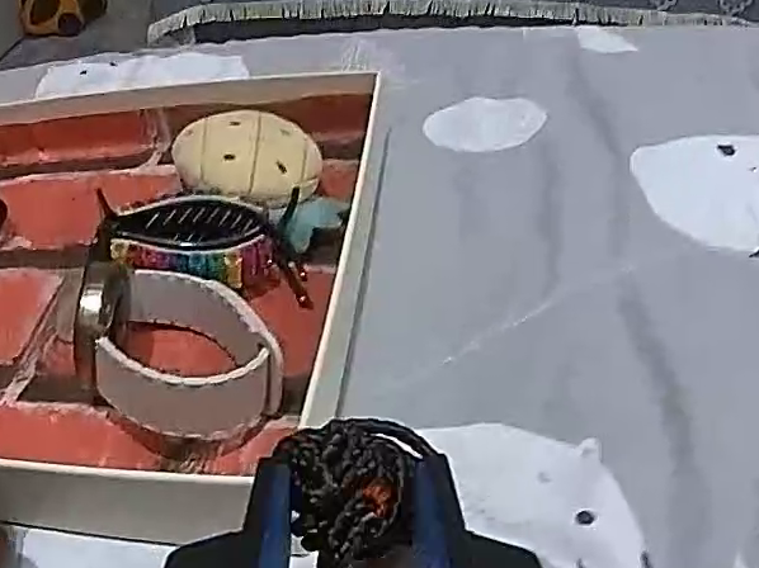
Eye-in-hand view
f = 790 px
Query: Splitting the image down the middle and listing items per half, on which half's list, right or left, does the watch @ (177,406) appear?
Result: left
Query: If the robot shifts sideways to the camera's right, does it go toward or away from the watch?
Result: away from
